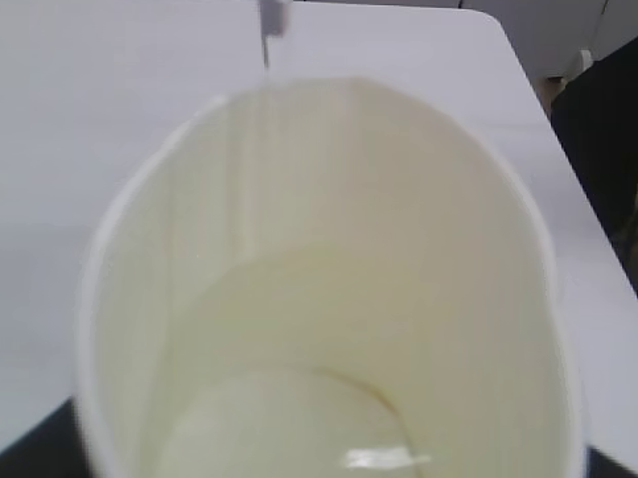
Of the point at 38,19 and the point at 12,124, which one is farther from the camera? point at 38,19
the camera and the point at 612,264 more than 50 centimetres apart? no
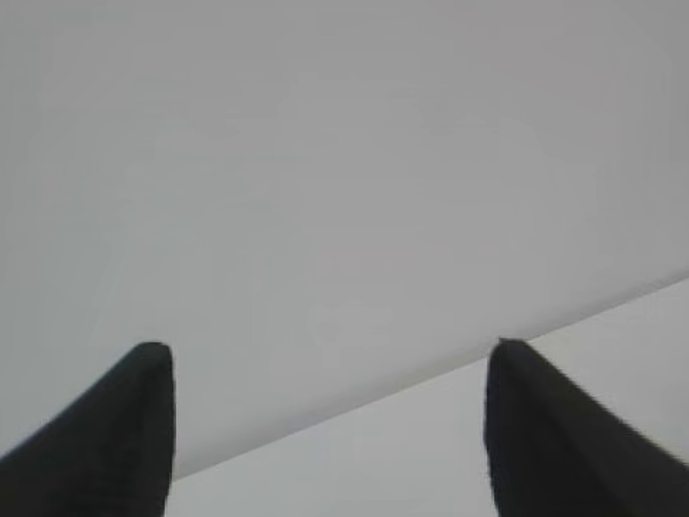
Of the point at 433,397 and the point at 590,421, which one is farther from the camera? point at 433,397
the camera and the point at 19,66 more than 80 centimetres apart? no
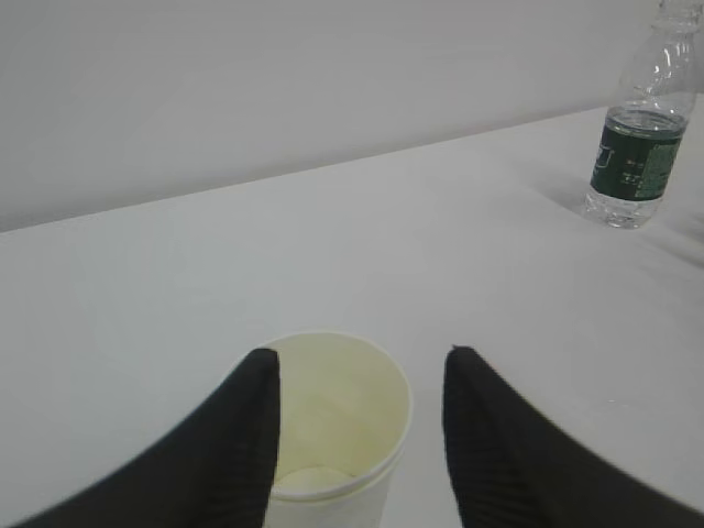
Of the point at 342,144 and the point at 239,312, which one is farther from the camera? point at 342,144
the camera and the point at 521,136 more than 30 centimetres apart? yes
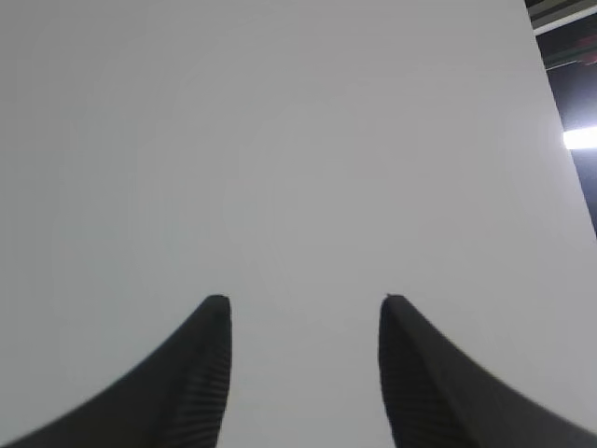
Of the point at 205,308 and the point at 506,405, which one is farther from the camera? point at 205,308
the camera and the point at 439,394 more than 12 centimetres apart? no
